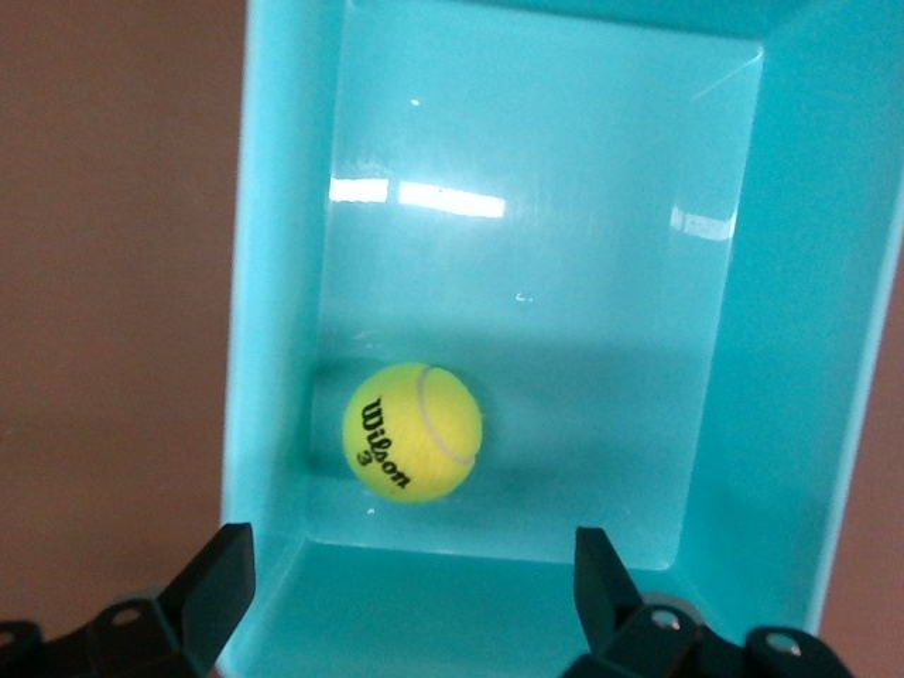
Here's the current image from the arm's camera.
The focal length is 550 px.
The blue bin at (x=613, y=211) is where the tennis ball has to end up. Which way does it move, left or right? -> right
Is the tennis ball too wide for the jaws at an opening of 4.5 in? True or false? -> false
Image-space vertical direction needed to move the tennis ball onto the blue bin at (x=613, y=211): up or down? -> up
